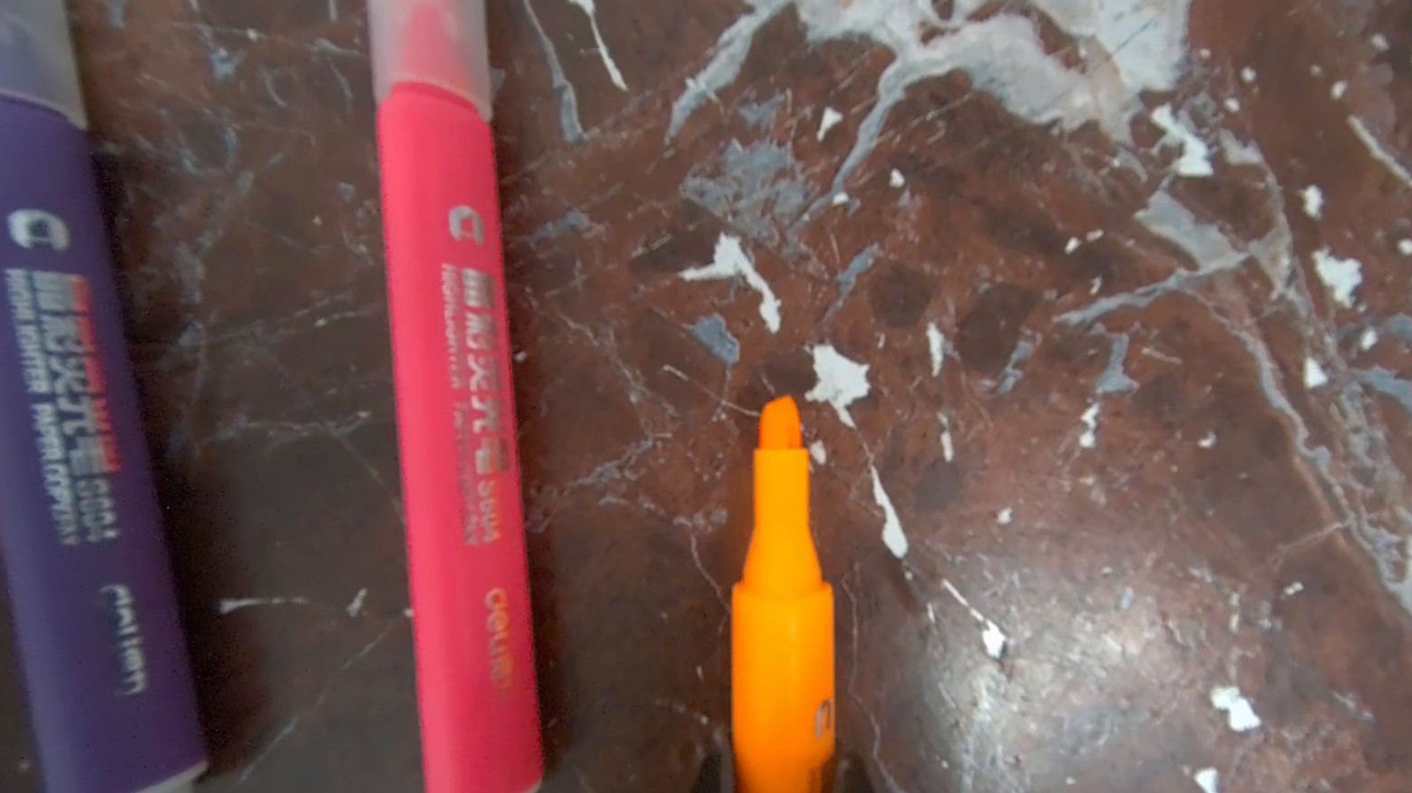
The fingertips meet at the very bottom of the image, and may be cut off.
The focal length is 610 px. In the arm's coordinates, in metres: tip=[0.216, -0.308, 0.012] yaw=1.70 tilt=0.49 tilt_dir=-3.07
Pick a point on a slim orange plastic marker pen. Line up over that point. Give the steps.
Slim orange plastic marker pen: at (781, 644)
Where the gripper would land: (787, 788)
Offset right in the picture ≈ -0.002 m
Offset up in the picture ≈ 0.024 m
Picture right, in the arm's axes = (cos(yaw), sin(yaw)) = (cos(1.70), sin(1.70)) = (-0.129, 0.992)
Picture up, in the arm's axes = (-sin(yaw), cos(yaw)) = (-0.992, -0.129)
Move = offset right × picture right + offset up × picture up = -0.002 × (-0.129, 0.992) + 0.024 × (-0.992, -0.129) = (-0.024, -0.005) m
Target = tip + move = (0.216, -0.308) + (-0.024, -0.005) = (0.192, -0.313) m
Length of the move = √((-0.024)² + (-0.005)²) = 0.025 m
Already lined up (within 0.02 m)? 0.025 ≥ 0.02, so no
